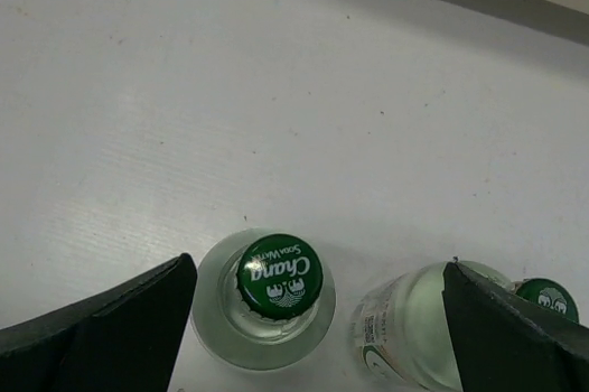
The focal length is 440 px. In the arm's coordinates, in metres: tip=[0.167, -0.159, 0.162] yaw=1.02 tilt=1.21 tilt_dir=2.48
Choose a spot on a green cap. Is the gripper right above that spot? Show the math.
Green cap: pixel (280, 271)
Where the gripper would land: (316, 271)
Gap right in the picture ≈ -0.014 m
Gap up in the picture ≈ -0.004 m
Picture right, in the arm's axes = (cos(yaw), sin(yaw)) = (cos(1.02), sin(1.02)) = (0.523, 0.852)
Picture up, in the arm's axes = (-sin(yaw), cos(yaw)) = (-0.852, 0.523)
Move = gap right × picture right + gap up × picture up = -0.014 × (0.523, 0.852) + (-0.004) × (-0.852, 0.523) = (-0.004, -0.014) m
New position = tip + move = (0.167, -0.159) + (-0.004, -0.014) = (0.163, -0.173) m
Length of the move = √((-0.004)² + (-0.014)²) = 0.015 m
Lined up (within 0.02 m)? 0.015 < 0.02, so yes
